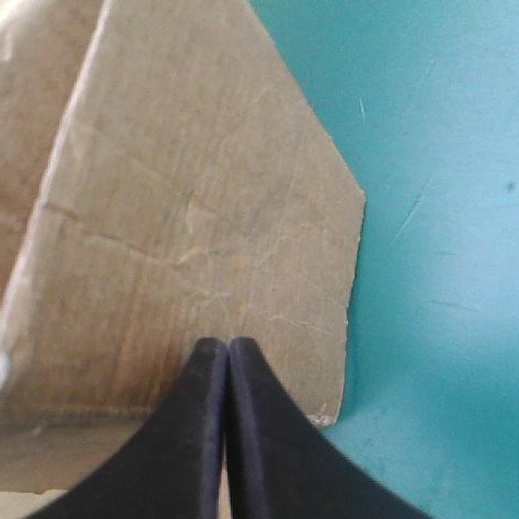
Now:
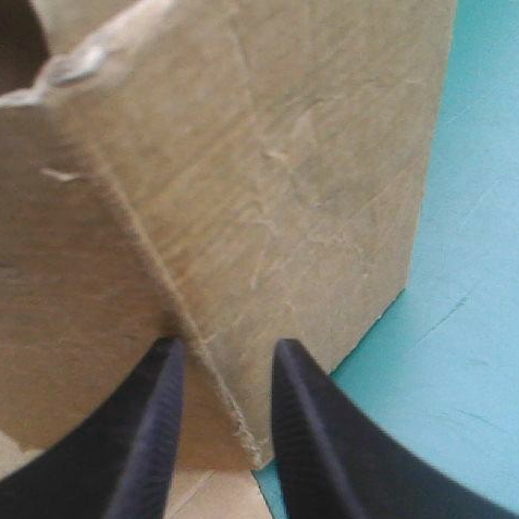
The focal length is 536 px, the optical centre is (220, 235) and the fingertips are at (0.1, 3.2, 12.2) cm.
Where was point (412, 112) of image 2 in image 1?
[276, 110]
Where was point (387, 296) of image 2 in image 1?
[355, 221]
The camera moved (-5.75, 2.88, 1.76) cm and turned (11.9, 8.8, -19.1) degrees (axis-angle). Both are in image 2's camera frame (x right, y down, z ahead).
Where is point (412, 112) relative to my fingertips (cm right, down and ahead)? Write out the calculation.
Same point in image 1: (276, 110)
Lens distortion: small
Without the rotation = (276, 110) rotated by (-11.9, -8.8, 19.1) degrees = (213, 233)
Disparity in x = 213 - 412 = -199 px
Pixels from centre = 213 - 220 = -7 px
Depth = (focal length · move right - pixels from centre · move ahead) / disparity = (536 · (-5.75) - (-7) · 1.76) / (-199) = (-3082 - (-12.32)) / (-199) = -3069.68 / (-199) = 15.4 cm
Right of the camera = (x - centre x) · depth / focal length = (412 - 220) · 15.4 / 536 = 5.5 cm
Down from the camera = (y - centre y) · depth / focal length = (112 - 235) · 15.4 / 536 = -3.5 cm
From the fingertips = (right, down, depth) - fingertips = (5.5, -3.5, 15.4) - (0.1, 3.2, 12.2) = (5.4, -6.7, 3.2) cm
Between the fingers? no
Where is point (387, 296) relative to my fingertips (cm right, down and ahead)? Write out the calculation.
Same point in image 1: (355, 221)
Lens distortion: small
Without the rotation = (355, 221) rotated by (-11.9, -8.8, 19.1) degrees = (252, 362)
Disparity in x = 252 - 387 = -135 px
Pixels from centre = 252 - 220 = 32 px
Depth = (focal length · move right - pixels from centre · move ahead) / disparity = (536 · (-5.75) - 32 · 1.76) / (-135) = (-3082 - 56.32) / (-135) = -3138.32 / (-135) = 23.2 cm
Right of the camera = (x - centre x) · depth / focal length = (387 - 220) · 23.2 / 536 = 7.2 cm
Down from the camera = (y - centre y) · depth / focal length = (296 - 235) · 23.2 / 536 = 2.6 cm
From the fingertips = (right, down, depth) - fingertips = (7.2, 2.6, 23.2) - (0.1, 3.2, 12.2) = (7.1, -0.6, 11.0) cm
Between the fingers? no
